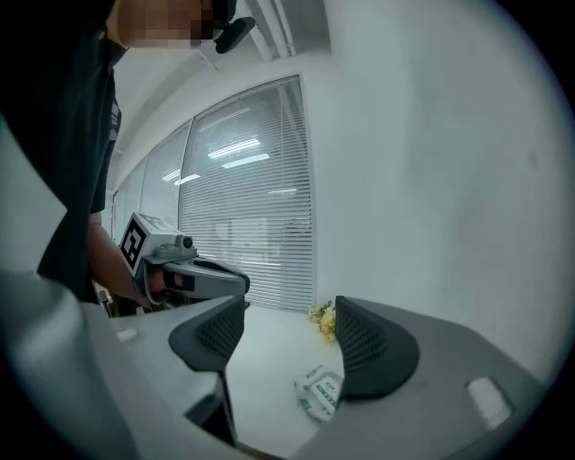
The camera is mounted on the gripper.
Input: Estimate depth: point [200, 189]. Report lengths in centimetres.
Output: approx. 93.7 centimetres
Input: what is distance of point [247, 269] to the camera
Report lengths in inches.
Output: approx. 31.4 inches
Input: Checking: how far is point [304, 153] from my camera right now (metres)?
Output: approx. 0.715 metres
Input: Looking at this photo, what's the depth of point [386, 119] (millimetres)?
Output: approx. 542 millimetres
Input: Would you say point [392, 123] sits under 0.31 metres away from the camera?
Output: nope
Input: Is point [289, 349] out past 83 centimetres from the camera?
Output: nope
